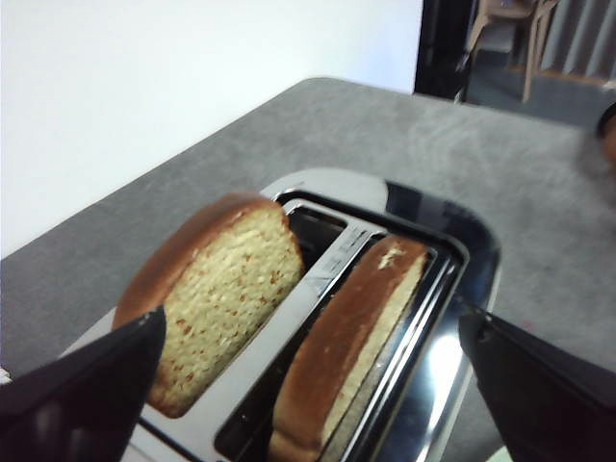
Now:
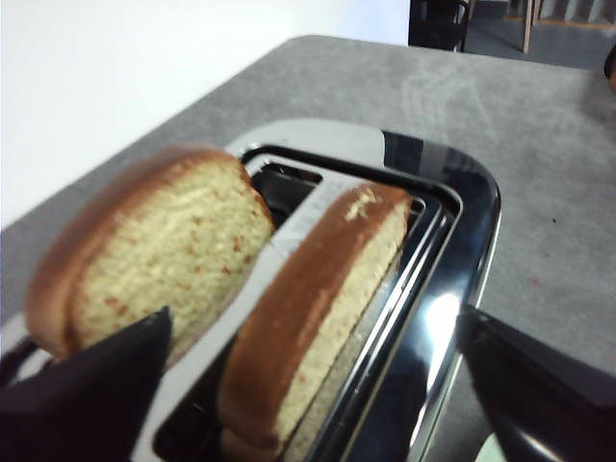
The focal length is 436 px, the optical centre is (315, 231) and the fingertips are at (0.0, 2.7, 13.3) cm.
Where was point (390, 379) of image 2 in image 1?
[407, 403]
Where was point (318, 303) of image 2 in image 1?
[359, 336]
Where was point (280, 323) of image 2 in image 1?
[329, 349]
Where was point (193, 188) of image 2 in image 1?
[248, 230]
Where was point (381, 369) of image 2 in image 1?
[399, 393]
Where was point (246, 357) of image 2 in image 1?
[302, 374]
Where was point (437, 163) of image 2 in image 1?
[446, 217]
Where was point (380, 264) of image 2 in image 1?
[401, 304]
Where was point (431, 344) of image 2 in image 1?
[441, 375]
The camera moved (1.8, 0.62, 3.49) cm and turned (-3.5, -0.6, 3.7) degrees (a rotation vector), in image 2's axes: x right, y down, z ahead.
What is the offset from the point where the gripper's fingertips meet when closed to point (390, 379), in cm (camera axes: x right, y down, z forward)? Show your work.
Same point in image 1: (407, 403)
Lens distortion: small
Corrected for the turn = (407, 403) rotated by (3.5, 0.6, -3.7) degrees = (420, 367)
Parallax in x = 420 - 390 = 30 px
Pixels from centre = 420 - 315 = 105 px
Depth = (focal length * move right - pixels from centre * move ahead) / parallax = (436 * 1.8 - 105 * 3.49) / 30 = (784.8 - 366.45) / 30 = 418.35 / 30 = 13.9 cm
Right of the camera = (x - centre x) * depth / focal length = (390 - 315) * 13.9 / 436 = 2.4 cm
Down from the camera = (y - centre y) * depth / focal length = (379 - 231) * 13.9 / 436 = 4.7 cm
From the fingertips = (right, down, depth) - fingertips = (2.4, 4.7, 13.9) - (0.0, 2.7, 13.3) = (2.4, 2.0, 0.6) cm
Would the fingertips close on that exact spot? no
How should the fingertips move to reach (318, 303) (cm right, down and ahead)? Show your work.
Same point in image 1: (359, 336)
Lens distortion: small
Corrected for the turn = (359, 336) rotated by (3.5, 0.6, -3.7) degrees = (369, 305)
Parallax in x = 369 - 318 = 51 px
Pixels from centre = 369 - 315 = 54 px
Depth = (focal length * move right - pixels from centre * move ahead) / parallax = (436 * 1.8 - 54 * 3.49) / 51 = (784.8 - 188.46) / 51 = 596.34 / 51 = 11.7 cm
Right of the camera = (x - centre x) * depth / focal length = (318 - 315) * 11.7 / 436 = 0.1 cm
Down from the camera = (y - centre y) * depth / focal length = (303 - 231) * 11.7 / 436 = 1.9 cm
From the fingertips = (right, down, depth) - fingertips = (0.1, 1.9, 11.7) - (0.0, 2.7, 13.3) = (0.1, -0.8, -1.6) cm
Would the fingertips close on that exact spot? maybe
